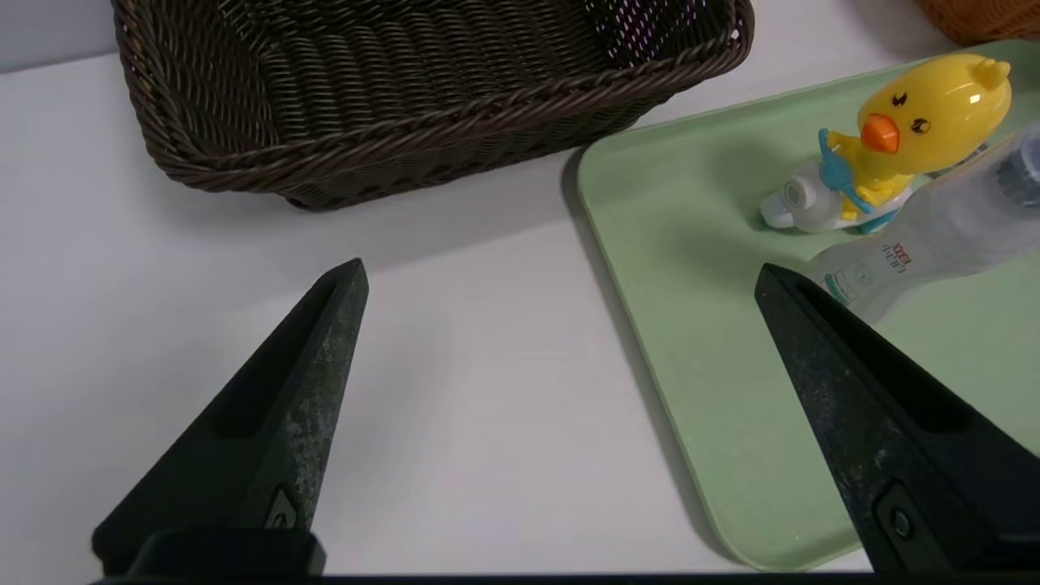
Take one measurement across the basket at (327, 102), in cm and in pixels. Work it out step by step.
Real size ≈ 26.6 cm
Opposite edges: (133, 104), (656, 104)
Size in pixels = 656 - 133 = 523 px
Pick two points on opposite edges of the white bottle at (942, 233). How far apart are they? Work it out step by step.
Real size ≈ 4.0 cm
Opposite edges: (918, 190), (966, 274)
Size in pixels = √((966 - 918)² + (274 - 190)²) = 97 px
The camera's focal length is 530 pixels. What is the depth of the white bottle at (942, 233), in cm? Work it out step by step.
Distance = focal length × real size / size in pixels = 530 × 4.0 / 97 = 21.9 cm
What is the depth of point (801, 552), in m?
0.269
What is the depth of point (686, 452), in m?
0.280
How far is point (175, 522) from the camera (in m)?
0.062
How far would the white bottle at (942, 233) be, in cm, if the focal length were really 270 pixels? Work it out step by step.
Distance = focal length × real size / size in pixels = 270 × 4.0 / 97 = 11.1 cm
